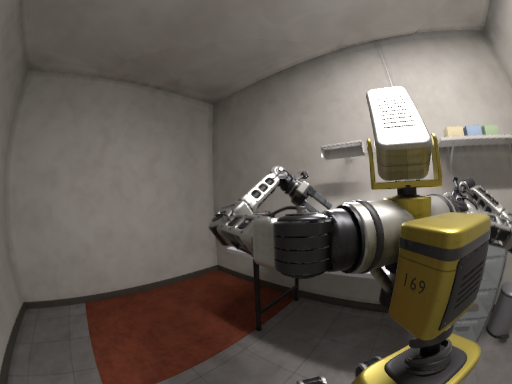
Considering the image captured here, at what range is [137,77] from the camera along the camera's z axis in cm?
169.1

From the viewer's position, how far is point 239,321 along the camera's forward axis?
1.412 m

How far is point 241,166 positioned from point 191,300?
1.646 metres

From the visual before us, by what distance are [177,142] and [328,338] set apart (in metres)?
2.617

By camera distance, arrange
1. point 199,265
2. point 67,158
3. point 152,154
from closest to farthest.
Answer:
point 67,158
point 152,154
point 199,265

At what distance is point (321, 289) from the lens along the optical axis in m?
1.658

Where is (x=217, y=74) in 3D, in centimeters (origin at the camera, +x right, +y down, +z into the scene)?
(-44.7, -136.4, 194.3)

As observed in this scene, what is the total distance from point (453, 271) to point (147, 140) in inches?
98.45

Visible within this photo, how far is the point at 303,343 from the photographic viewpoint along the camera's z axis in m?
1.075

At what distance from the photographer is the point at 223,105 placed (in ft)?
8.463

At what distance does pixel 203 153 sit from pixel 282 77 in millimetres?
1457

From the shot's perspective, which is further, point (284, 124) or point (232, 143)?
point (232, 143)

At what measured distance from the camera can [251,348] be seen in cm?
106.4

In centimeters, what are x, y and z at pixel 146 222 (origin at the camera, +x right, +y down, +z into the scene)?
(-125.3, 34.9, 196.4)

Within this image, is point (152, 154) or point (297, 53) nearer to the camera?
point (297, 53)

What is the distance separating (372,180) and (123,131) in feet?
7.629

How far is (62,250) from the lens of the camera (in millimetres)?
1179

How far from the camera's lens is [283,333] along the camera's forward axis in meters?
1.224

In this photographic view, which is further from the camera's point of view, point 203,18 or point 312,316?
point 312,316

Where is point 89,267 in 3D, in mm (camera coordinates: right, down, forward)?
(-1731, 785, 1386)

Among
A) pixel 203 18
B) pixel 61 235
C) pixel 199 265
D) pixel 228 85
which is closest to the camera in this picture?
pixel 203 18

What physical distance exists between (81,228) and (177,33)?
205.5cm

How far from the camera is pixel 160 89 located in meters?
2.071
